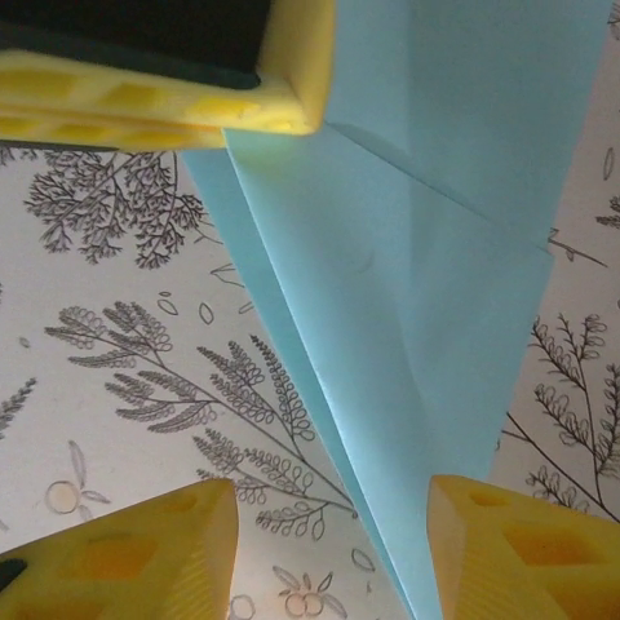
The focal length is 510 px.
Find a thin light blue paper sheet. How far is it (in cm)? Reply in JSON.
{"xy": [384, 235], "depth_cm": 12.1}
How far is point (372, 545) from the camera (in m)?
0.119
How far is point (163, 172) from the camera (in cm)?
13.4
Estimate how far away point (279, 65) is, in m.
0.058
